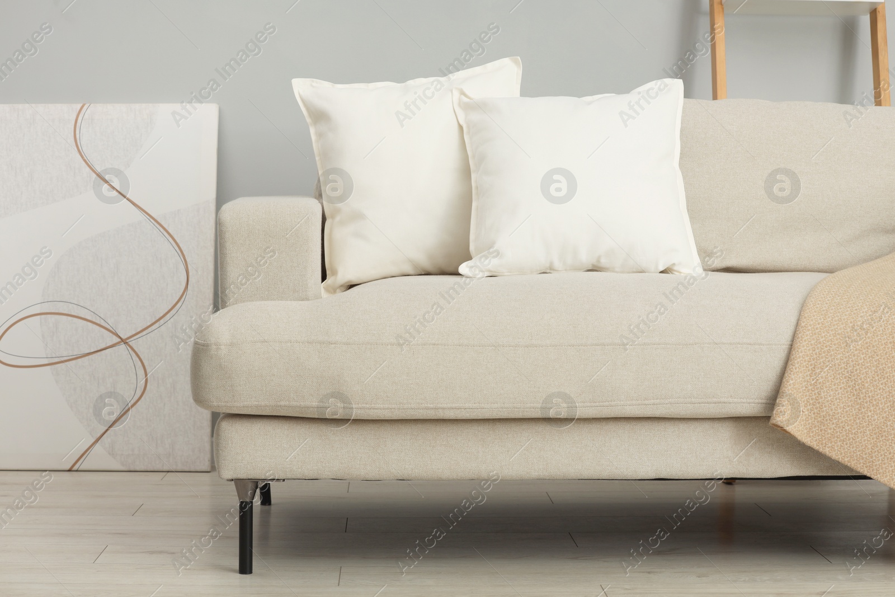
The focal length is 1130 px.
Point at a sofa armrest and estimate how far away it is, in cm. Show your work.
Position in the image: (269, 250)
Edge pixels: (223, 308), (308, 197)
Span in pixels = √((308 − 223)² + (308 − 197)²) = 140 px
Actual span ≈ 27.8 cm
Distance = focal length × actual span ÷ span in pixels = 1130 × 27.8 ÷ 140 = 224.4 cm
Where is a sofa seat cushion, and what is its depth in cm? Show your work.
Position in the image: (510, 348)
Edge pixels: (192, 362), (792, 335)
Span in pixels = √((792 − 192)² + (362 − 335)²) = 601 px
Actual span ≈ 106.7 cm
Distance = focal length × actual span ÷ span in pixels = 1130 × 106.7 ÷ 601 = 200.6 cm
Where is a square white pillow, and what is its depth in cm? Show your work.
Position in the image: (577, 183)
Edge pixels: (474, 177), (683, 188)
Span in pixels = √((683 − 474)² + (188 − 177)²) = 209 px
Actual span ≈ 44.3 cm
Distance = focal length × actual span ÷ span in pixels = 1130 × 44.3 ÷ 209 = 239.5 cm
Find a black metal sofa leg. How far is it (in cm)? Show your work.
Position in the image: (245, 522)
Edge pixels: (244, 574), (245, 479)
Span in pixels = √((245 − 244)² + (574 − 479)²) = 95 px
Actual span ≈ 17.4 cm
Distance = focal length × actual span ÷ span in pixels = 1130 × 17.4 ÷ 95 = 207.0 cm
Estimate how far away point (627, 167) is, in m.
2.403
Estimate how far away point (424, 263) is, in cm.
250.4
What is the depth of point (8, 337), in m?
2.937
